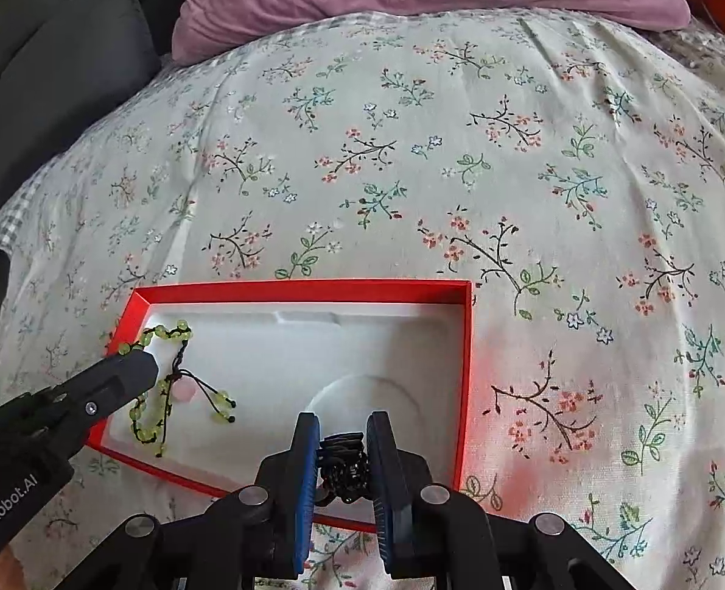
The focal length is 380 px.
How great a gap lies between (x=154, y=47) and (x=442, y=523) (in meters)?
0.927

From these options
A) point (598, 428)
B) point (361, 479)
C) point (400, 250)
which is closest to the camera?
point (361, 479)

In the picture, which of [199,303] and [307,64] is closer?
[199,303]

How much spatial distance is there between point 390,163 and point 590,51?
0.233 meters

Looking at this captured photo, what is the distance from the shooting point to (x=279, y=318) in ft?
0.556

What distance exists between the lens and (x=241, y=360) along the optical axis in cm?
16.6

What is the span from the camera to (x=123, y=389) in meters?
0.128

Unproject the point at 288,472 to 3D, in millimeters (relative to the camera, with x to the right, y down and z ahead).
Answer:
(-18, 44, 85)

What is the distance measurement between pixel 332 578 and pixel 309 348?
10.7 cm

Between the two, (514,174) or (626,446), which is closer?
(626,446)

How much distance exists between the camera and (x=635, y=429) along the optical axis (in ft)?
0.427

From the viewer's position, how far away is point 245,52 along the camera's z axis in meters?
0.384

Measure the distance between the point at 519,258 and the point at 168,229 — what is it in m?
0.264

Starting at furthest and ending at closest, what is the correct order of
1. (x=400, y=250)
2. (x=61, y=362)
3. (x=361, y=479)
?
1. (x=61, y=362)
2. (x=400, y=250)
3. (x=361, y=479)

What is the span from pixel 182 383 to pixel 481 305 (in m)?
0.155

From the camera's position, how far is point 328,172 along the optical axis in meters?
0.261

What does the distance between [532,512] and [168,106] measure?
0.499 metres

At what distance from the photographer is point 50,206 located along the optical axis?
0.428 meters

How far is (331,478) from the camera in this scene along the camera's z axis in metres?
0.110

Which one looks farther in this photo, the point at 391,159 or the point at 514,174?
the point at 391,159

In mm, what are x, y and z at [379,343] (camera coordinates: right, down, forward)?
(7, 20, 154)

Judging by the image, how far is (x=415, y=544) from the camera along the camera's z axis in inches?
2.57

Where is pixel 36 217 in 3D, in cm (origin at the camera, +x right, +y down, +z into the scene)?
(-55.9, -15.2, 46.0)
